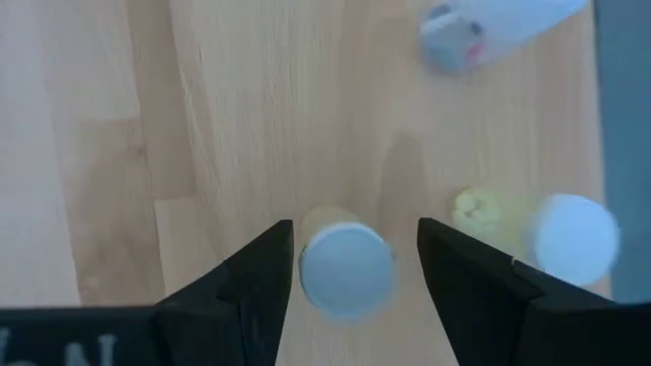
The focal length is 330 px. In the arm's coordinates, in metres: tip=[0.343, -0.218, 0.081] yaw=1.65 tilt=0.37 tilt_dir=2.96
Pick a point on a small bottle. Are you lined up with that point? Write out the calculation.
Small bottle: at (473, 29)
Spot straight below the gripper: (353, 236)
Error right in the image ≈ 0.044 m
Error up in the image ≈ 0.073 m
Image right, in the arm's axes = (cos(yaw), sin(yaw)) = (cos(1.65), sin(1.65)) = (-0.079, 0.997)
Image up, in the arm's axes = (-sin(yaw), cos(yaw)) = (-0.997, -0.079)
Move = error right * image right + error up * image up = 0.044 * (-0.079, 0.997) + 0.073 * (-0.997, -0.079) = (-0.076, 0.038) m
Goal = tip + move = (0.343, -0.218) + (-0.076, 0.038) = (0.267, -0.180) m
Length of the move = sqrt((-0.076)^2 + 0.038^2) = 0.085 m
Lined up (within 0.02 m)? 0.085 >= 0.02, so no
